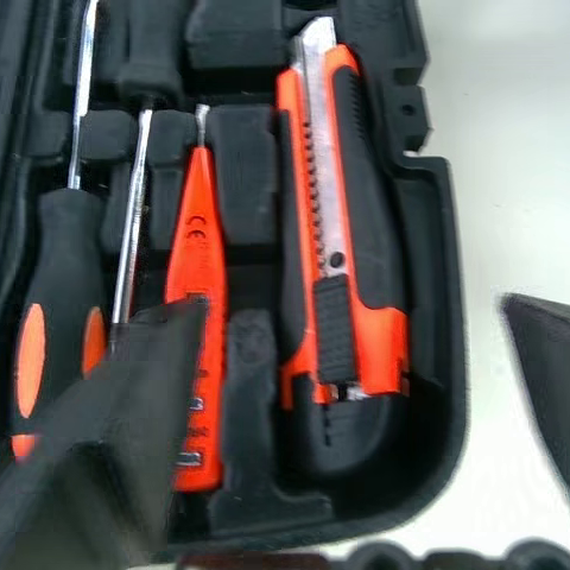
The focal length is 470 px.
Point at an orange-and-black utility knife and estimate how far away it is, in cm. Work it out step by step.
Position in the image: (341, 314)
Opposite edges: (284, 247), (399, 245)
Span in pixels = sqrt((399 - 284)^2 + (247 - 245)^2) = 115 px
Actual span ≈ 3.5 cm
Depth = focal length * actual span / span in pixels = 470 * 3.5 / 115 = 14.3 cm
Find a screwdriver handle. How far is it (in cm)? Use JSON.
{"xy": [62, 333], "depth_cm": 13.1}
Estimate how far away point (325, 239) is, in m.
0.143
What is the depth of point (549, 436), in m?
0.084
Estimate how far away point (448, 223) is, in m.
0.139
